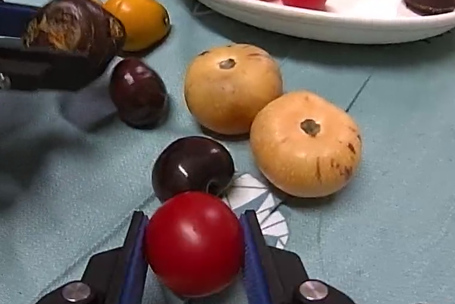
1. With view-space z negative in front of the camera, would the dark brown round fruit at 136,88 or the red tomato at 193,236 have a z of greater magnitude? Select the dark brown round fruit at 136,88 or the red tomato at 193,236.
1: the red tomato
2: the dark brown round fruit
2
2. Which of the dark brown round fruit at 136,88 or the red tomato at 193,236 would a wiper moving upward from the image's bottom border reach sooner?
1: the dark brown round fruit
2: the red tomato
2
